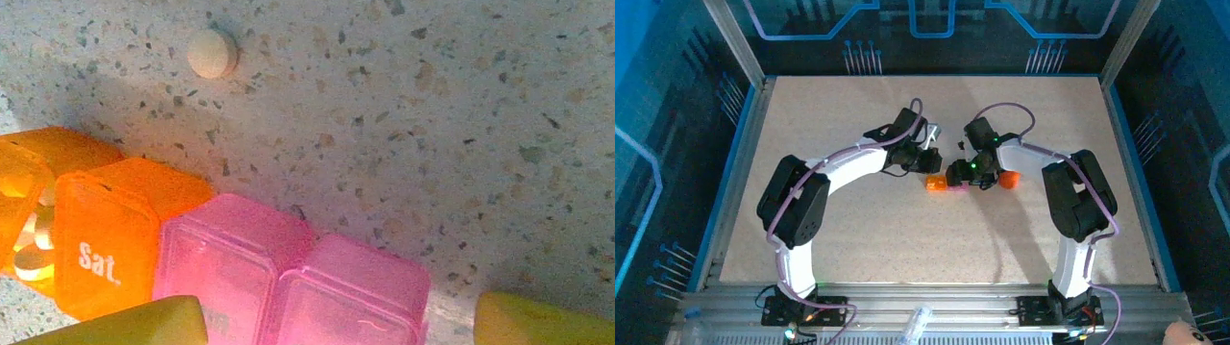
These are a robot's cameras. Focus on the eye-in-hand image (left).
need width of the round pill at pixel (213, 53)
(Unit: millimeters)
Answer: 12 mm
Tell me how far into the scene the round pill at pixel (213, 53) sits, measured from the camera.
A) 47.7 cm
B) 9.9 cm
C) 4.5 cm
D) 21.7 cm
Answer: B) 9.9 cm
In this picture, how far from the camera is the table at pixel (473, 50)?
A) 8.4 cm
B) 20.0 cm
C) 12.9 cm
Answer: A) 8.4 cm
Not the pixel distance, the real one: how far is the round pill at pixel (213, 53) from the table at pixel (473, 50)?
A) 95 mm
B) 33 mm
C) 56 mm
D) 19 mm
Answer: C) 56 mm
